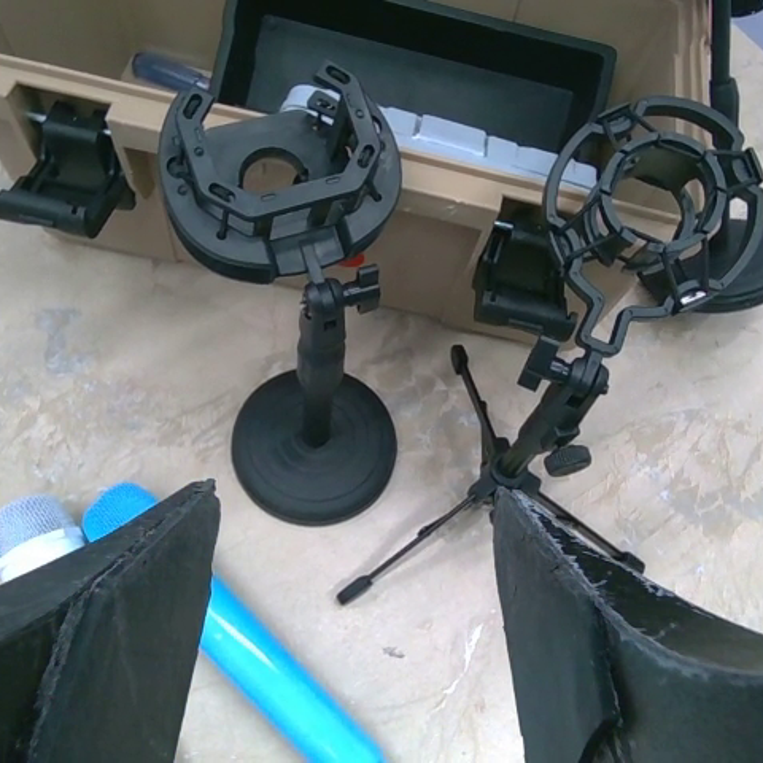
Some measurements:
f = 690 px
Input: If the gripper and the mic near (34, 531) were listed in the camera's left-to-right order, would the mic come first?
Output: yes
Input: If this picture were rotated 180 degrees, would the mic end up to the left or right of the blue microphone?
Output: right
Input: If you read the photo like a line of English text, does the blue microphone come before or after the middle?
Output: before
